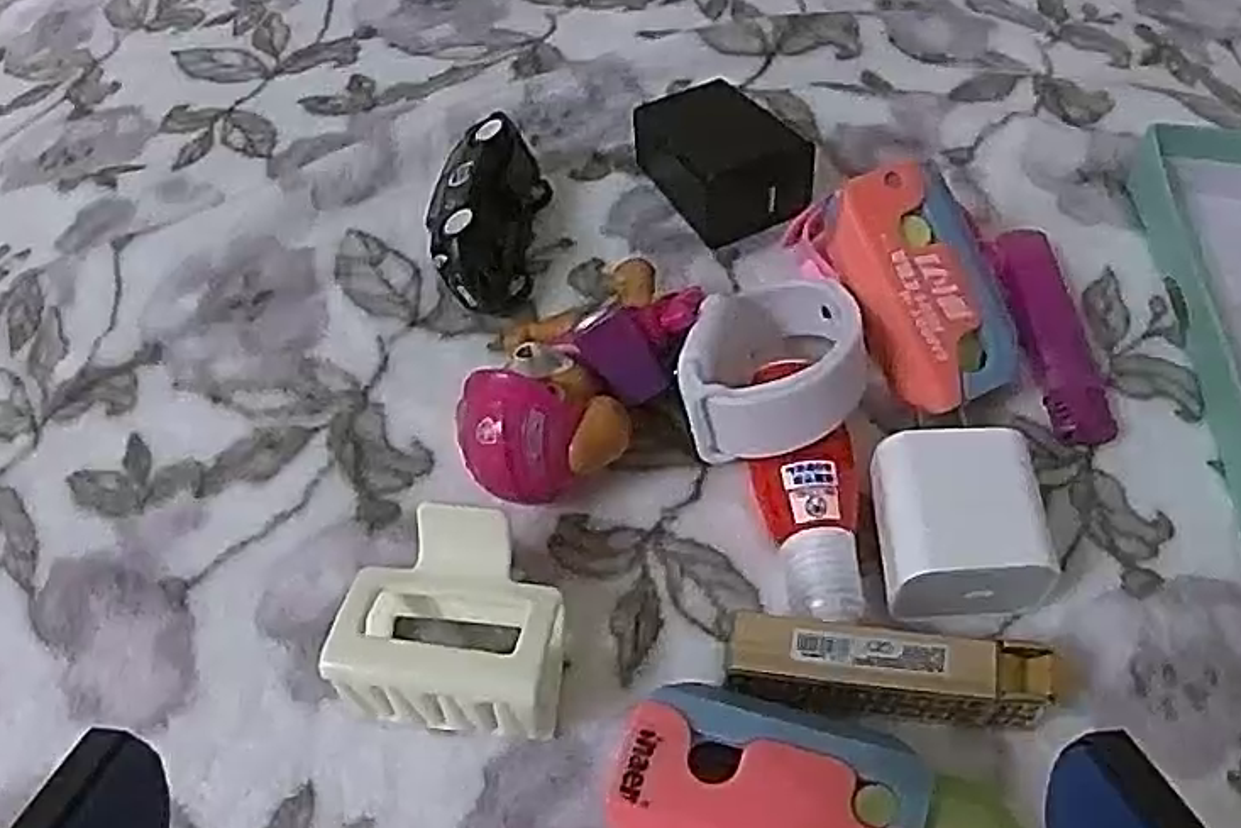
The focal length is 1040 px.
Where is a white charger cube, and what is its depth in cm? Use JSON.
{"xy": [959, 544], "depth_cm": 24.0}
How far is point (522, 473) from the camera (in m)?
0.260
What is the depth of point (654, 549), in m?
0.273
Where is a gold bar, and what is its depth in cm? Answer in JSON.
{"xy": [894, 659], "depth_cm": 23.0}
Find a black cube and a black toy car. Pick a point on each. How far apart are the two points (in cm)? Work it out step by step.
Black cube: at (720, 160), depth ≈ 31.8 cm
Black toy car: at (486, 210), depth ≈ 31.3 cm
Offset across the image ≈ 7.5 cm
Depth offset = 31.8 − 31.3 = 0.5 cm
Straight-line distance = √(offset across the image² + depth offset²) = √(7.5² + 0.5²) = 7.5 cm
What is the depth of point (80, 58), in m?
0.437
